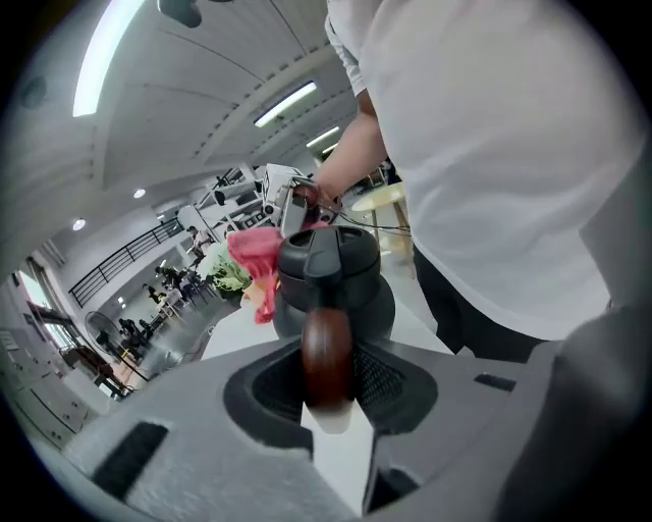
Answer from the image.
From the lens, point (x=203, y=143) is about 197.5 cm away.
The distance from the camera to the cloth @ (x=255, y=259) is 15.2 cm.
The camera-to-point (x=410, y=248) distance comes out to 125.0 cm.
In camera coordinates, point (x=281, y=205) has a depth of 26.5 cm.
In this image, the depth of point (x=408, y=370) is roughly 6.0 cm.
